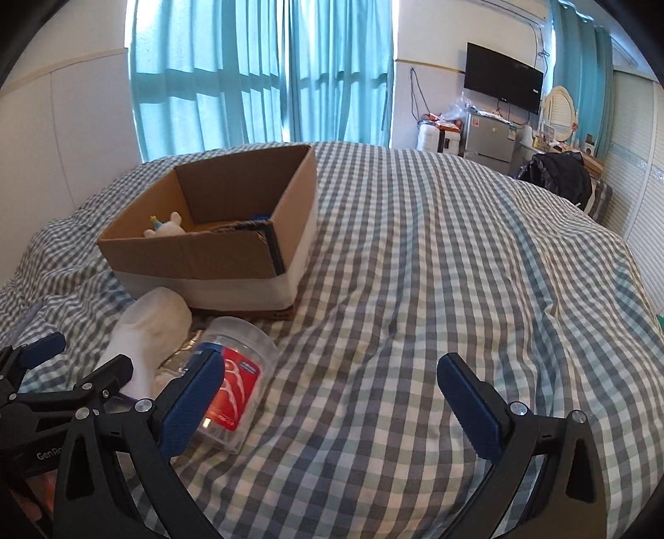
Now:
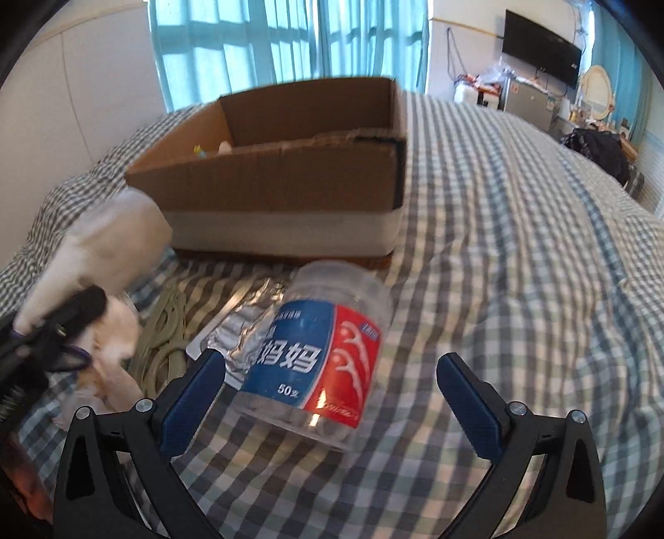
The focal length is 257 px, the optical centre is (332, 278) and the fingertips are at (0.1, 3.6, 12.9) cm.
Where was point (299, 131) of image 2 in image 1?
[234, 198]
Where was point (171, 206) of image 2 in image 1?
[128, 269]
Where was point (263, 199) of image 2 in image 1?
[187, 269]
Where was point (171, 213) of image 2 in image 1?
[129, 274]
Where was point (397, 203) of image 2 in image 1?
[279, 271]
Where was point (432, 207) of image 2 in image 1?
[343, 261]
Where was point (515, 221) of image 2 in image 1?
[419, 268]
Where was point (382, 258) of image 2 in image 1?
[283, 311]
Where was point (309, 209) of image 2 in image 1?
[219, 277]
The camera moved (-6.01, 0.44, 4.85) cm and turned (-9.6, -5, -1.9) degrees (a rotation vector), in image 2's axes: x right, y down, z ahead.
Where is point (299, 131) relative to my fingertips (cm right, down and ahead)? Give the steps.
In image 1: (234, 198)
Lens distortion: too large to triangulate
Estimated depth ≈ 27.4 cm
Right of the camera ≈ -3.9 cm
Down from the camera ≈ -17.9 cm
From the fingertips = (right, down, depth) - fingertips = (-3.9, -17.9, 27.4) - (0.1, 3.6, 12.9) = (-4.0, -21.5, 14.5) cm
Would the fingertips close on that exact spot? no
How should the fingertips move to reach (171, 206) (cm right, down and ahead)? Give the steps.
In image 1: (128, 269)
Lens distortion: too large to triangulate
Estimated depth ≈ 16.0 cm
Right of the camera ≈ -12.1 cm
Down from the camera ≈ -5.4 cm
From the fingertips = (right, down, depth) - fingertips = (-12.1, -5.4, 16.0) - (0.1, 3.6, 12.9) = (-12.2, -9.0, 3.1) cm
Would the fingertips close on that exact spot? no
